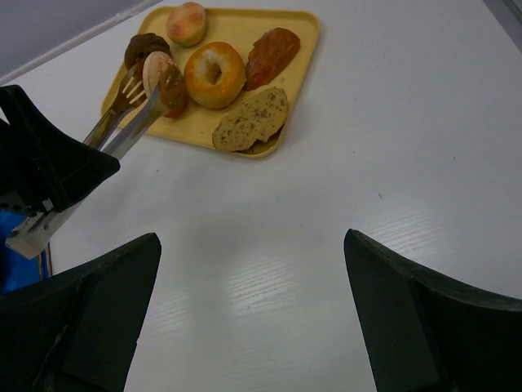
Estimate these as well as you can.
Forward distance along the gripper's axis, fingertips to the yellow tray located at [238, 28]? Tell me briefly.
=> Roughly 414 millimetres.
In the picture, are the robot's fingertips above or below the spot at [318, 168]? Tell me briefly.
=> The robot's fingertips appear below the spot at [318, 168] in the picture.
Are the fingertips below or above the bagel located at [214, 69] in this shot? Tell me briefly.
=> In the shot, the fingertips are below the bagel located at [214, 69].
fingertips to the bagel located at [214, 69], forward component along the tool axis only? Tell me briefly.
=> Around 323 millimetres to go.
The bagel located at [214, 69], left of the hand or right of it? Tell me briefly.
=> My answer: left.
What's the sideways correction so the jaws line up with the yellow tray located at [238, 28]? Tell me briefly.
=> 28 millimetres left or so.
